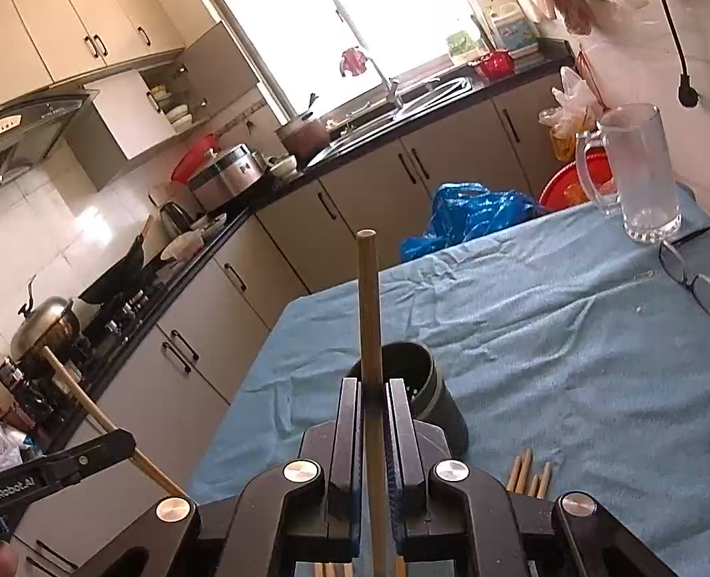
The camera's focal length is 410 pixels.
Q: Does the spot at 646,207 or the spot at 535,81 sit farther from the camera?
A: spot at 535,81
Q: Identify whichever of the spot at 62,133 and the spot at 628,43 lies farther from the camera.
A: spot at 62,133
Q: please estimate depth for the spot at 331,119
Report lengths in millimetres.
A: 2053
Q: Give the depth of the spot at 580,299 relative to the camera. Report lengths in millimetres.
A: 397
